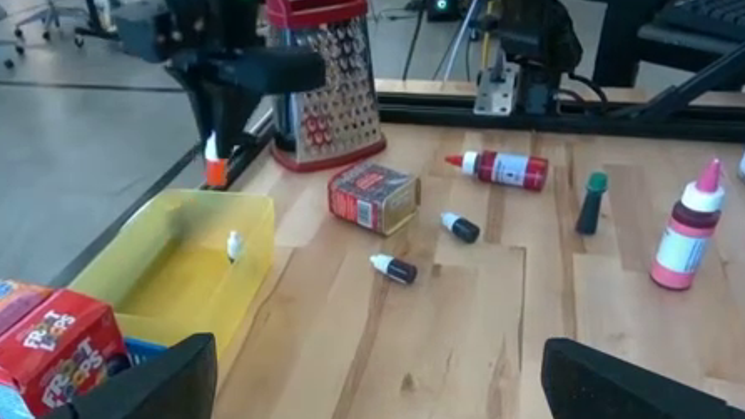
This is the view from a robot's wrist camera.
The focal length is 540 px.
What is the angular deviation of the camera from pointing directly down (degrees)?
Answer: Roughly 52 degrees
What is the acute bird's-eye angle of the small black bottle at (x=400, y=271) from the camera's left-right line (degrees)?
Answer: Roughly 34 degrees
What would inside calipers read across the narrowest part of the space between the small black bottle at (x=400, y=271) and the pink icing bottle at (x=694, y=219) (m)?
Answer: Roughly 0.178 m
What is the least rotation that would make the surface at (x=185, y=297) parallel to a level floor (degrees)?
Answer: Roughly 0 degrees
